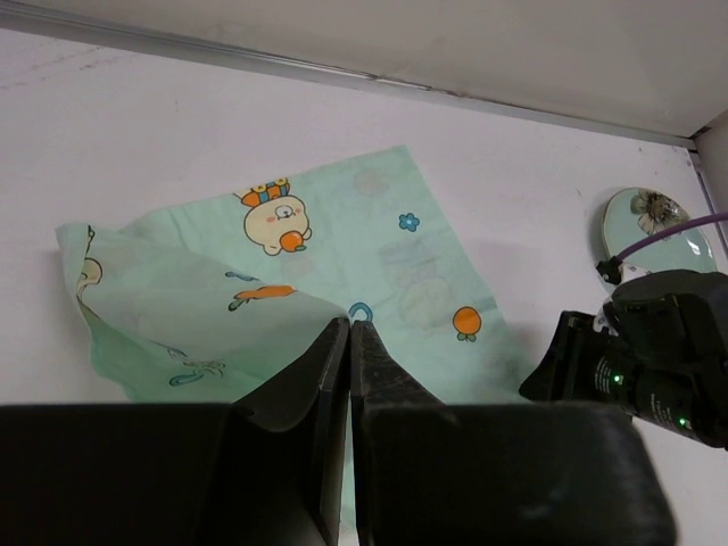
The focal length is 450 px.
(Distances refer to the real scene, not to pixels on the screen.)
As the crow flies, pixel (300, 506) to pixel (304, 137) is 50.7 cm.
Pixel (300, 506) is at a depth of 6.4 cm.
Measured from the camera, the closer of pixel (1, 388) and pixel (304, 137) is pixel (1, 388).
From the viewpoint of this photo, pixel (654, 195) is 65.5 cm away.
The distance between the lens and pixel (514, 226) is 57.4 cm.
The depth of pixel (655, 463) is 51.8 cm.
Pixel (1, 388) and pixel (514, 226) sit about 55.5 cm from each other.
